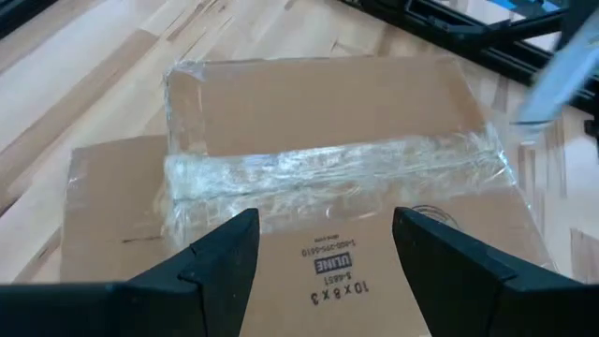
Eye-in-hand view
Q1. Range to the point at (550, 17)? [cm] Round it.
A1. 39 centimeters

Q2. Range to the point at (242, 271)? [cm] Round it.
A2. 8 centimeters

Q3. Range to the point at (51, 180)? [cm] Round it.
A3. 27 centimeters

Q4. Range to the point at (511, 32)? [cm] Round it.
A4. 42 centimeters

Q5. Range to the point at (525, 102)? [cm] Round it.
A5. 26 centimeters

Q6. Range to the point at (444, 26)? [cm] Round it.
A6. 46 centimeters

Q7. Depth estimate for the point at (135, 61), please. [cm] Round it.
A7. 35 centimeters

Q8. Kindly provide the distance between the point at (242, 271) and the point at (525, 102). [cm] Round it.
A8. 29 centimeters

